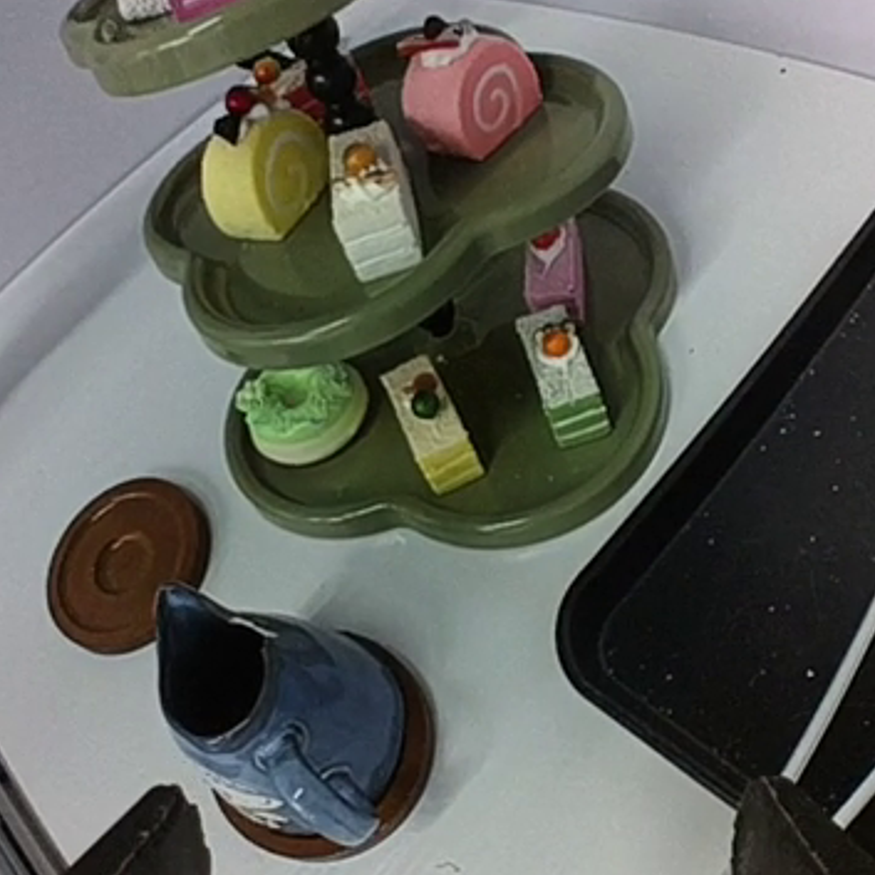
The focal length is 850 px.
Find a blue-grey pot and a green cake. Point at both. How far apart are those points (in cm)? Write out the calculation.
Blue-grey pot: pixel (283, 725), depth: about 28.8 cm
Green cake: pixel (301, 402), depth: about 45.6 cm
Difference across the image: about 11.9 cm
Depth difference = 45.6 - 28.8 = 16.8 cm
Distance = sqrt(difference across the image^2 + depth difference^2) = sqrt(11.9^2 + 16.8^2) = 20.6 cm
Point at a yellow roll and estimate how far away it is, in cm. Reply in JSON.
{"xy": [266, 174], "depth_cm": 35.7}
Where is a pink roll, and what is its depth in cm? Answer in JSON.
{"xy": [472, 87], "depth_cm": 34.7}
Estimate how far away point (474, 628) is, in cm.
38.3
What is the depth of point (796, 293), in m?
0.449
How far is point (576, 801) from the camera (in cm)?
32.2
